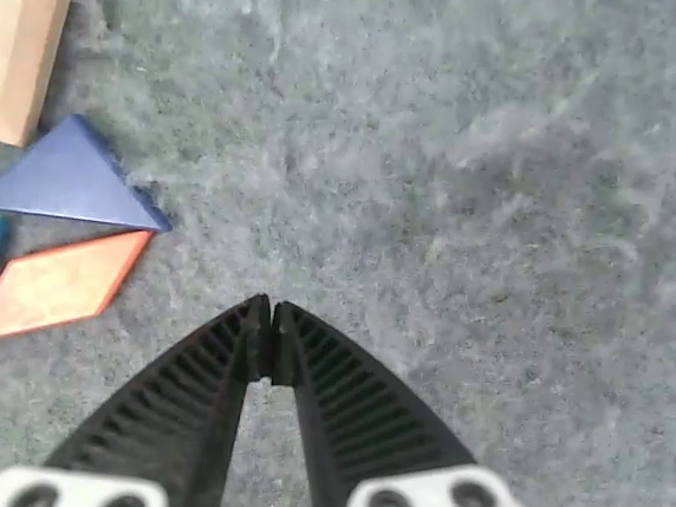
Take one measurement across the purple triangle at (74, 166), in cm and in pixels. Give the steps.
Real span ≈ 3.4 cm
Opposite edges: (68, 218), (81, 117)
Apparent span = √((81 - 68)² + (218 - 117)²) = 102 px
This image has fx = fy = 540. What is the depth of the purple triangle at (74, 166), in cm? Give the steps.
Depth = focal length × real span / apparent span = 540 × 3.4 / 102 = 18.0 cm
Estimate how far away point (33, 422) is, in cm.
20.7
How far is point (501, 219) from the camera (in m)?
0.20
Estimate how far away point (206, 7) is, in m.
0.18
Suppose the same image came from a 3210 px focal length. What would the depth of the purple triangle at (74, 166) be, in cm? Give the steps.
Depth = focal length × real span / apparent span = 3210 × 3.4 / 102 = 107.0 cm
